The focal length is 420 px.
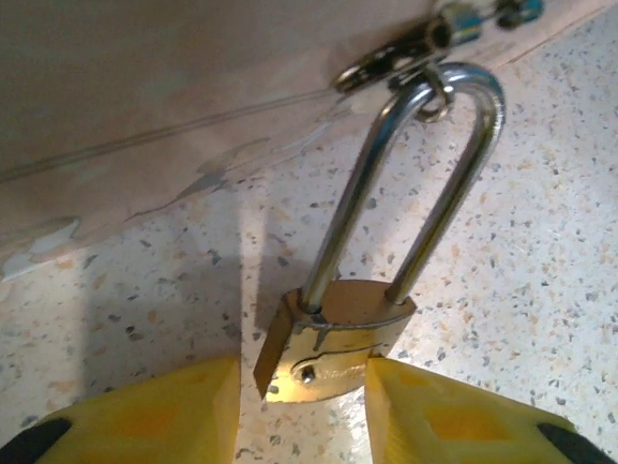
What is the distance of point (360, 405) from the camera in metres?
0.11

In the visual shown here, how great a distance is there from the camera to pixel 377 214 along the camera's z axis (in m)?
0.12

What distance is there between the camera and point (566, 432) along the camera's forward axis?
62 mm

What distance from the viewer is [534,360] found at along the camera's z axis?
0.13 metres

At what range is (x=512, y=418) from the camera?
0.214 feet

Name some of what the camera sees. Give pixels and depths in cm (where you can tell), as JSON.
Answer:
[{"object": "small metal hasp", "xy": [392, 57]}, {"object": "long silvery shackle", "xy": [353, 215], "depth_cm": 6.7}]

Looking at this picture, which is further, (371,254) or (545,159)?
(545,159)

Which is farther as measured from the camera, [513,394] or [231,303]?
[513,394]

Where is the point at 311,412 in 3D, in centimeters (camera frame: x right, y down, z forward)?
(0.0, 4.4, 10.1)

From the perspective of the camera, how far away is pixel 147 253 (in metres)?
0.09

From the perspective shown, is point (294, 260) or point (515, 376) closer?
point (294, 260)

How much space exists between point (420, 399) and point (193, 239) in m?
0.06

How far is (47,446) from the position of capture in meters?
0.06

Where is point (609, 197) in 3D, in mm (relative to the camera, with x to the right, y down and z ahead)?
(111, -13, 156)

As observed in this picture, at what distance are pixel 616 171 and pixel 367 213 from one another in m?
0.11

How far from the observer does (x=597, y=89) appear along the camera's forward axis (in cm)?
16.4

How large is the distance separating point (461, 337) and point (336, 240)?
0.07 m

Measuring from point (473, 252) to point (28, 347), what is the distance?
0.12 metres
